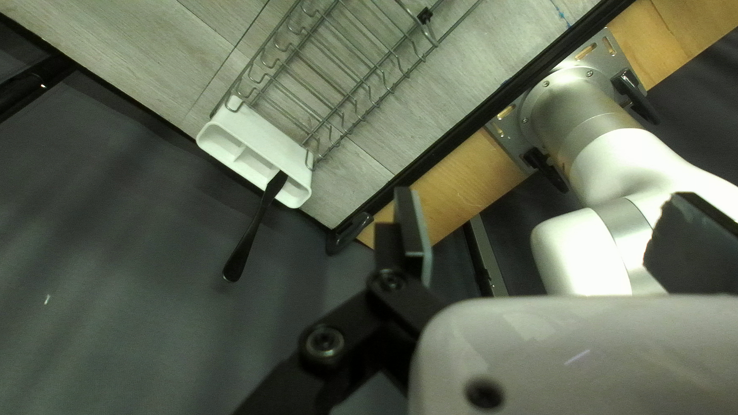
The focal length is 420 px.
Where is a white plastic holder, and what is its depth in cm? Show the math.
Position in the image: (271, 146)
Edges: (212, 117), (311, 191)
Apparent size = sqrt((311 - 212)**2 + (191 - 117)**2) = 124 px
Actual size ~ 15.2 cm
Depth = focal length * actual size / apparent size = 420 * 15.2 / 124 = 51.5 cm
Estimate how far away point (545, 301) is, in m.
0.08
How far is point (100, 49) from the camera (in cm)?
53.8
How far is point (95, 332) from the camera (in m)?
0.42
